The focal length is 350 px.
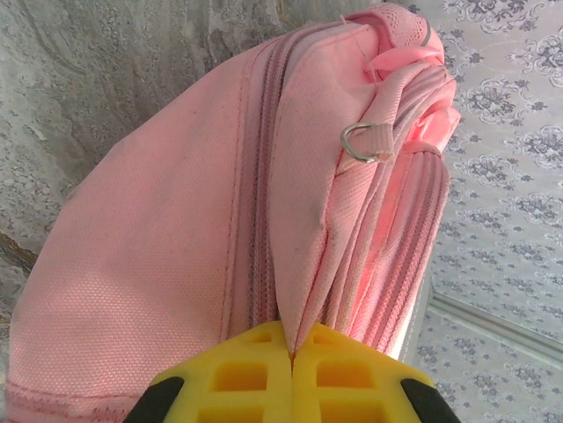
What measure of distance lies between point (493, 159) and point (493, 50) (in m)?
0.151

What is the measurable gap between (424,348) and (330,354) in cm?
87.1

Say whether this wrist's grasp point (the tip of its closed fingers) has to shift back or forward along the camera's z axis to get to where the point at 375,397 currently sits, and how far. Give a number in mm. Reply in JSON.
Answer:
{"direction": "back", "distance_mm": 34}

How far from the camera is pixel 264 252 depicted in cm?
10.0

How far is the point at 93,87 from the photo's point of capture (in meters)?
0.188

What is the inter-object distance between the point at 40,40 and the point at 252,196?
0.145m

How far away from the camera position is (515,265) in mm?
596

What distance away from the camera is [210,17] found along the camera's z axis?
228 millimetres

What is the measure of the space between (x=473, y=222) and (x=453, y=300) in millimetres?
338

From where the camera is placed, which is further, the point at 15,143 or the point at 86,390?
the point at 15,143

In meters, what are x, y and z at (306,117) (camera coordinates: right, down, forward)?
(0.008, -0.027, 0.099)

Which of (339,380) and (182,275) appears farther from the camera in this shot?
(182,275)

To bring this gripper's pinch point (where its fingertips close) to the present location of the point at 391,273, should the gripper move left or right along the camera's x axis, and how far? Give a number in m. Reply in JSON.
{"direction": "right", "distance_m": 0.034}

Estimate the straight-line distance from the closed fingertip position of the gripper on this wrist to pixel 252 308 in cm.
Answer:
1.3

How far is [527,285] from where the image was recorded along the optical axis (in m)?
0.617

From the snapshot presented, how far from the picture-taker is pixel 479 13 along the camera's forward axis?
333mm

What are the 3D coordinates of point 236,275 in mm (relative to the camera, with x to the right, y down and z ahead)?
(-13, 19, 103)

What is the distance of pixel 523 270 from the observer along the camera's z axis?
1.945ft

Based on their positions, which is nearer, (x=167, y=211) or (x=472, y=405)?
(x=167, y=211)

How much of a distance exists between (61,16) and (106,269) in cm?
14.4

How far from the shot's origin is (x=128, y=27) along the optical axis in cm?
19.3

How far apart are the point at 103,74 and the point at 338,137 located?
0.523 feet

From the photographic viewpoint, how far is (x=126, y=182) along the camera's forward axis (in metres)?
0.113

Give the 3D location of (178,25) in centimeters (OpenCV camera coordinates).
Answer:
(-6.3, -11.6, 21.4)

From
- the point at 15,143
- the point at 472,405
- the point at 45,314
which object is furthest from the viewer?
the point at 472,405

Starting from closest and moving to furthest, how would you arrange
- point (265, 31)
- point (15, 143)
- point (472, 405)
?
point (15, 143) < point (265, 31) < point (472, 405)

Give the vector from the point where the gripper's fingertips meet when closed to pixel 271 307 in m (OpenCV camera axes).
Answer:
(-0.004, -0.008, 0.002)
